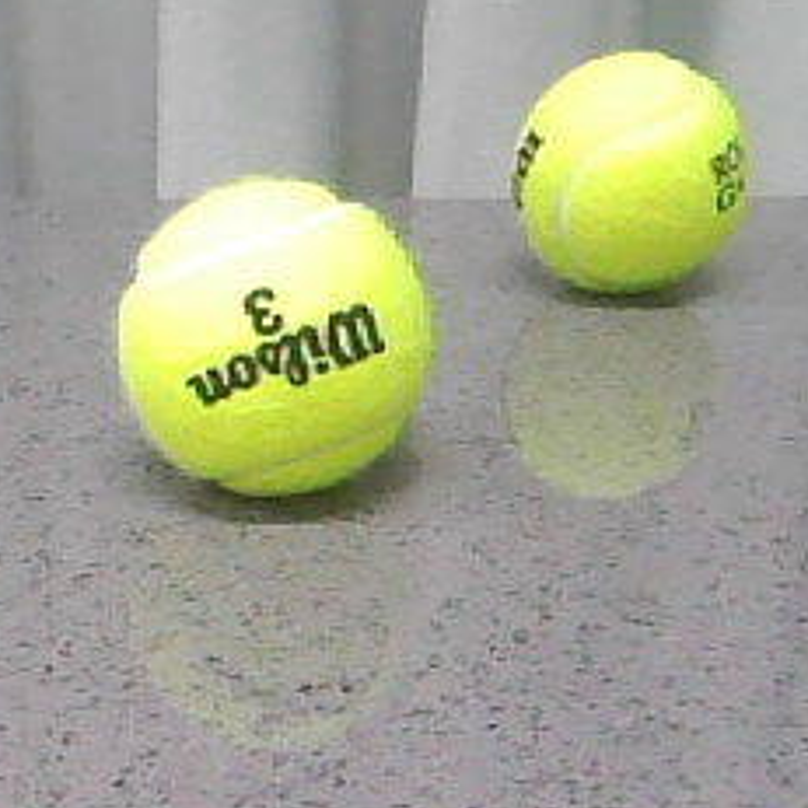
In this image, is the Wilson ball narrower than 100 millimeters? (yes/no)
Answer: yes
